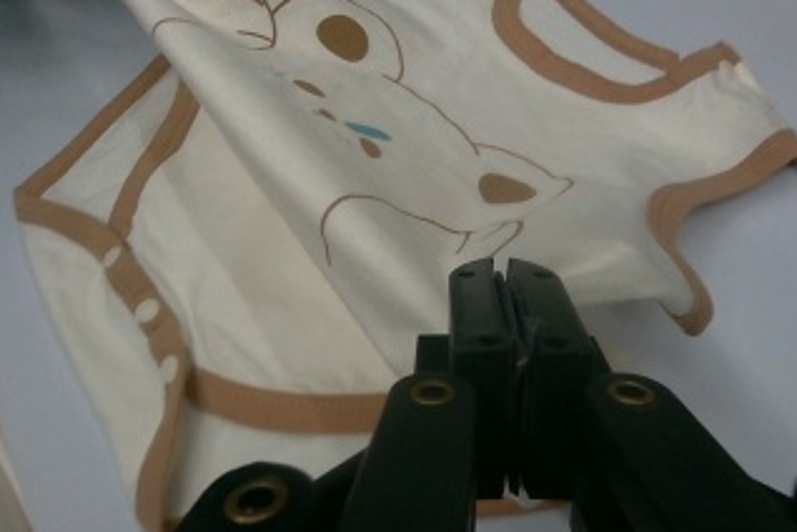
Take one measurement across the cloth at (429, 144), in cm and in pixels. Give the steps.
Real size ≈ 27.9 cm
Endpoints: (43, 292), (671, 53)
Apparent size = √((671 − 43)² + (292 − 53)²) = 672 px
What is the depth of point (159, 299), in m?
0.191
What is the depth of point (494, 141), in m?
0.226
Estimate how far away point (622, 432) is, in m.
0.064
